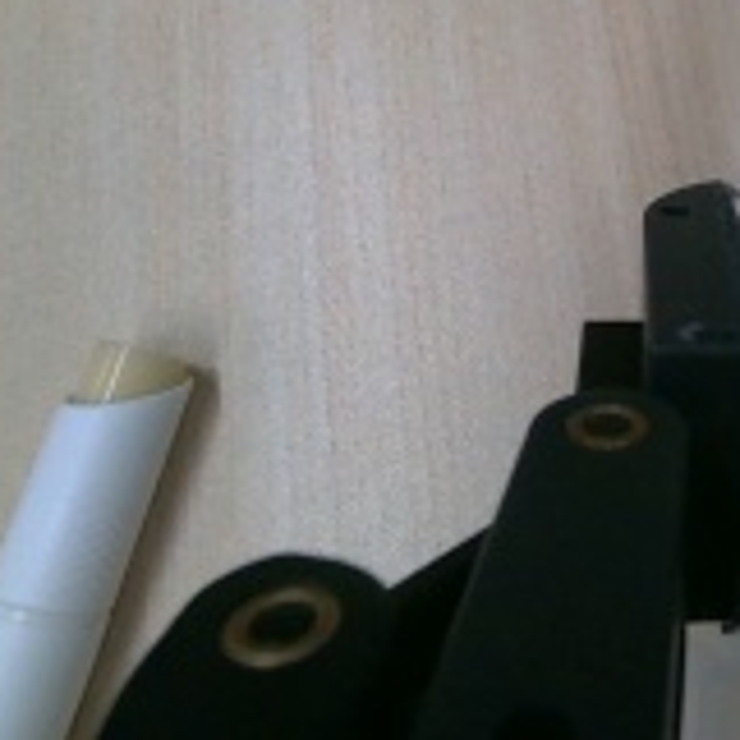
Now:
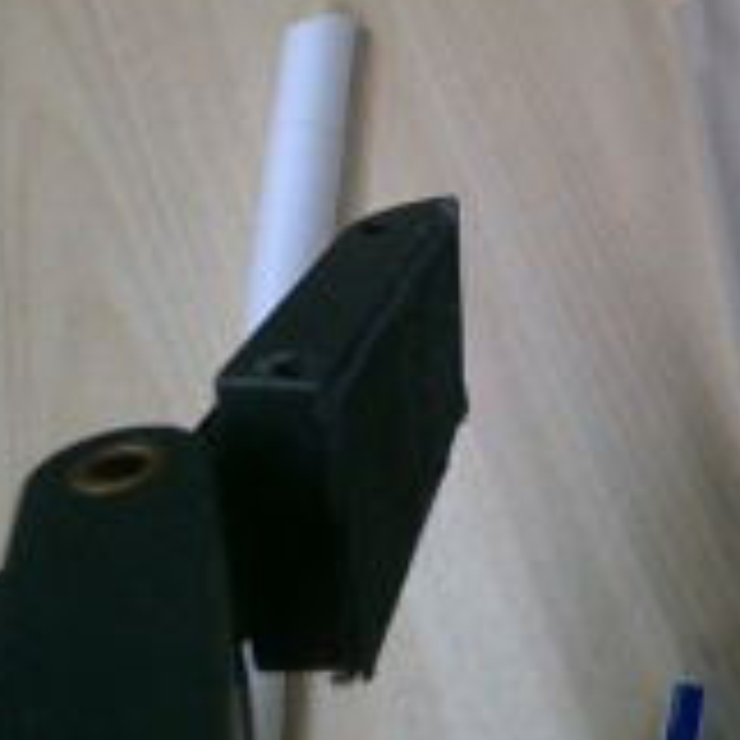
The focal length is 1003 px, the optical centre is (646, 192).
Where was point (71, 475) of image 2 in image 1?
on the gripper
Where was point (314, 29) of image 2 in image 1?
[102, 428]
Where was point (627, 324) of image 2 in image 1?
out of view
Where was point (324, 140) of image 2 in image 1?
[65, 634]
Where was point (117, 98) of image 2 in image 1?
out of view
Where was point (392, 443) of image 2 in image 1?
on the gripper
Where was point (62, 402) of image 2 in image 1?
out of view
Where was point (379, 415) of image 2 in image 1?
on the gripper
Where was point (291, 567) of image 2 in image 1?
on the gripper
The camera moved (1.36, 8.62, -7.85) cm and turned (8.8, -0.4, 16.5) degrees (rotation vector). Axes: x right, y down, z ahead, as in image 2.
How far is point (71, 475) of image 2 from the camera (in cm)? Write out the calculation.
In image 1: it moves with the camera, so can't triangulate
Depth by eye ~ 6.4 cm
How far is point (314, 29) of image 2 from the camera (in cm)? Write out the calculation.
In image 1: (102, 428)
Lens distortion: small
With the camera's turn undone = (102, 428) rotated by (-8.8, 0.4, -16.5) degrees = (195, 751)
Shift in y = 751 - 29 = 722 px
Pixels from centre = 751 - 192 = 559 px
Depth = (focal length * move down - pixels from centre * move ahead) / shift = (1003 * 8.62 - 559 * (-7.85)) / 722 = (8645.86 - (-4388.15)) / 722 = 13034.01 / 722 = 18.1 cm
